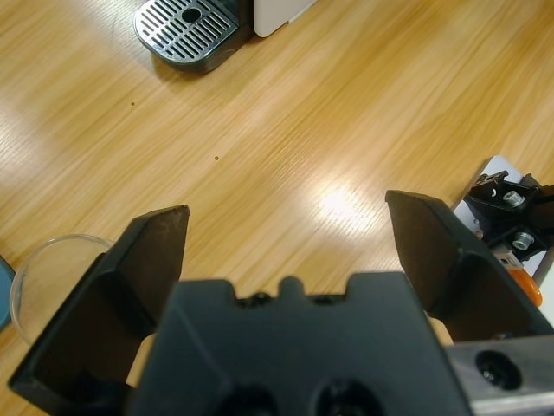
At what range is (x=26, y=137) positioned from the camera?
239mm

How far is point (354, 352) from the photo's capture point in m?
0.044

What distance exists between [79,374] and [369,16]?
1.320 feet

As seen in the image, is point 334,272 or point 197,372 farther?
point 334,272

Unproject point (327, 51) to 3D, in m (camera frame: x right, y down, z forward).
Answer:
(0.051, -0.195, 0.289)

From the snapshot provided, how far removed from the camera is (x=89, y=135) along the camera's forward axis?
247 millimetres

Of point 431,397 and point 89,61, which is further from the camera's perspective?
point 89,61

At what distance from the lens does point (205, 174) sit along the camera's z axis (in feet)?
0.836

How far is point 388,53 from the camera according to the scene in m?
0.298

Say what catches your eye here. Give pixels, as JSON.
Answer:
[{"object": "glass", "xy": [48, 277]}]

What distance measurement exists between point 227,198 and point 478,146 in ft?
0.957

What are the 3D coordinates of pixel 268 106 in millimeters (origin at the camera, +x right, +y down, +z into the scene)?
(-15, -126, 272)

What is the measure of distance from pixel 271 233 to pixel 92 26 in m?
0.288

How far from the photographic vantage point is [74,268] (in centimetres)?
22.9

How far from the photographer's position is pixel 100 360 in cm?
6.9

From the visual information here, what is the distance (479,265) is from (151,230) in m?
0.104

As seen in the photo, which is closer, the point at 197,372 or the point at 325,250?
the point at 197,372

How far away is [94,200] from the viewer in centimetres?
23.9
